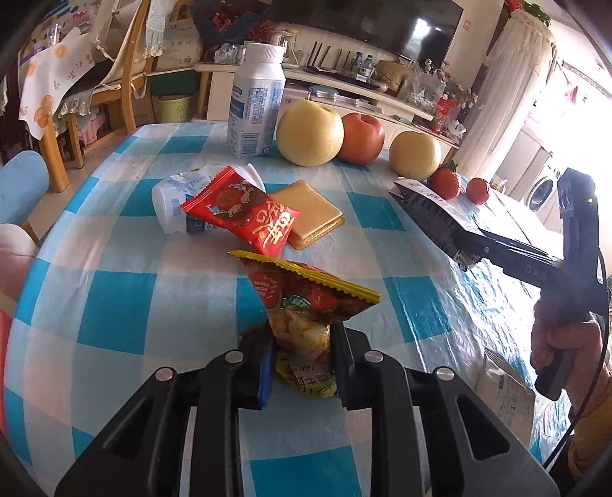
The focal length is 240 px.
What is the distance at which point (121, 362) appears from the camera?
0.09 metres

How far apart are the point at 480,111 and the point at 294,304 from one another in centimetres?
194.3

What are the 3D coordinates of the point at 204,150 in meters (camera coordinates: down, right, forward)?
(-0.122, -0.124, 0.244)

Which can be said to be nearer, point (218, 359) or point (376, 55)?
point (218, 359)

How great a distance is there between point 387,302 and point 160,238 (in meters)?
0.18

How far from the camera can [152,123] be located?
1070 millimetres

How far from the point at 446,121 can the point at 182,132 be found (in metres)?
1.68

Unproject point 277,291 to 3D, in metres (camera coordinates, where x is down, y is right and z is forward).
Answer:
(0.015, -0.012, 0.093)

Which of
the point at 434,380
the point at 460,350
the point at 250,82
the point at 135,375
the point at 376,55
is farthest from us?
the point at 376,55

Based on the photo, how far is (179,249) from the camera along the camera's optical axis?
0.15m

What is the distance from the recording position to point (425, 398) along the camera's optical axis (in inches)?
2.37

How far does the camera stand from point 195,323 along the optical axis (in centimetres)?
12.2

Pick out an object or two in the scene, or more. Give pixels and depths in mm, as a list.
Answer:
- crushed white bottle (169, 202): 137 mm
- upright white bottle (255, 103): 201 mm
- square biscuit (310, 214): 195 mm
- red wrapper (240, 214): 149 mm

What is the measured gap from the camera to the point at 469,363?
144 millimetres

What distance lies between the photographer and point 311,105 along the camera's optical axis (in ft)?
0.71

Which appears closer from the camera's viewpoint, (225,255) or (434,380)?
(434,380)

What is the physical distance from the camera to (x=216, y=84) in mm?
908

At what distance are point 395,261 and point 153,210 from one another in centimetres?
21.5
